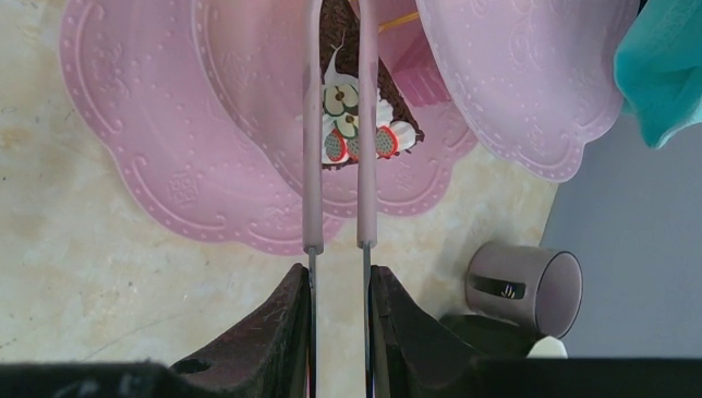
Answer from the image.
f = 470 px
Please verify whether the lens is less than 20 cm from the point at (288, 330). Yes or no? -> Yes.
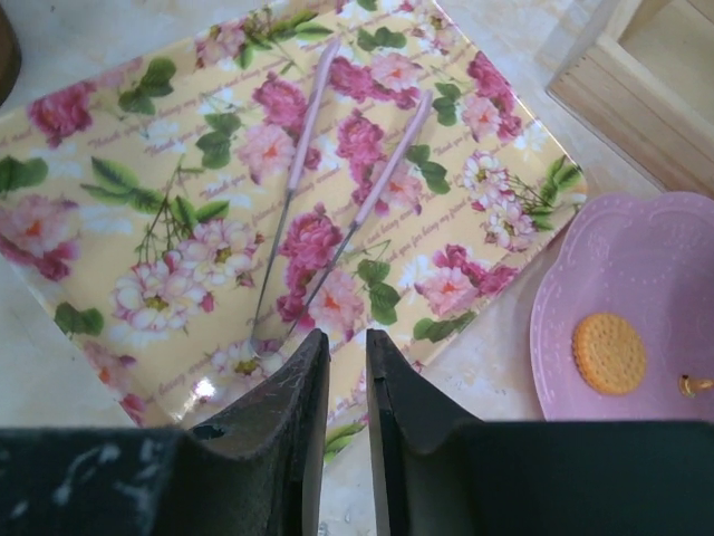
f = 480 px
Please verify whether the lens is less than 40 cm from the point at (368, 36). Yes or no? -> Yes.
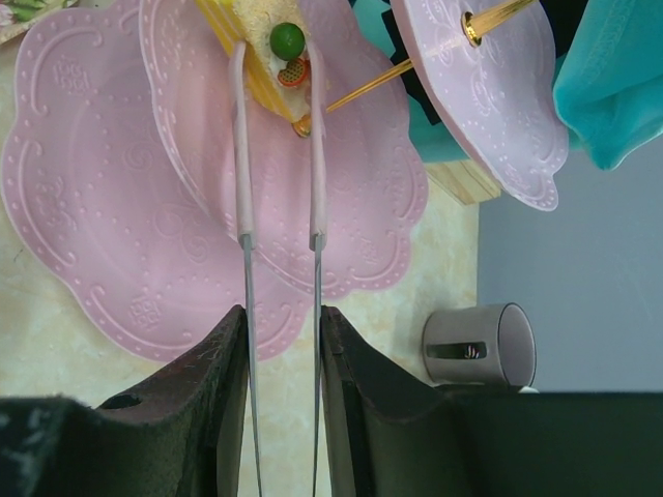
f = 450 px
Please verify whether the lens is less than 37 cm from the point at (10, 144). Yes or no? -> Yes.
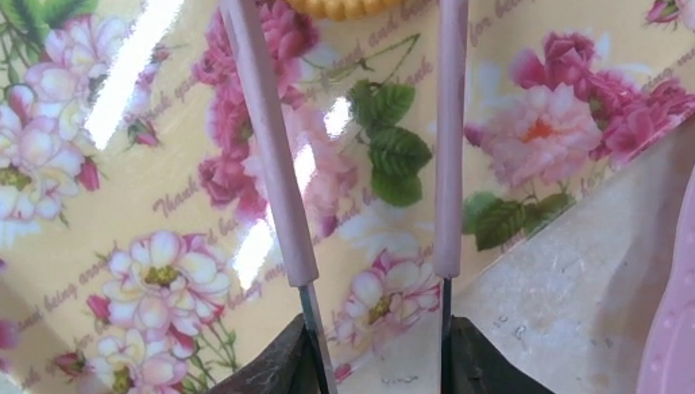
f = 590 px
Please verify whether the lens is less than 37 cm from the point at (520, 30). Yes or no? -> Yes.
